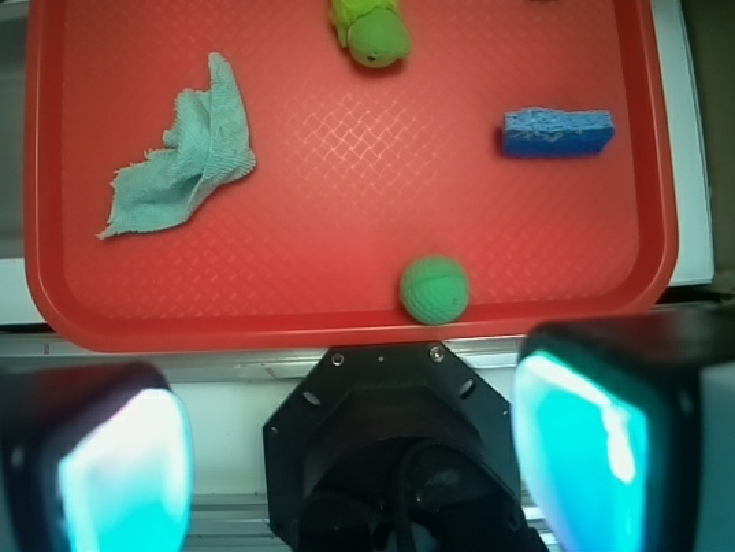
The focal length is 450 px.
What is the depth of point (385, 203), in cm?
29.1
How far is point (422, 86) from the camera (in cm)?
29.6
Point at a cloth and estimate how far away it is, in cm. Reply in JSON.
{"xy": [188, 162], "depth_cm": 26.5}
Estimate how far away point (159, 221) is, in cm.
28.1
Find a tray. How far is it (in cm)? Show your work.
Pixel: (351, 208)
Opposite edges: (26, 123), (665, 123)
Size in the image = 665 - 26 = 639 px
Actual size ~ 41.3 cm
Depth = focal length * actual size / size in the image = 450 * 41.3 / 639 = 29.1 cm
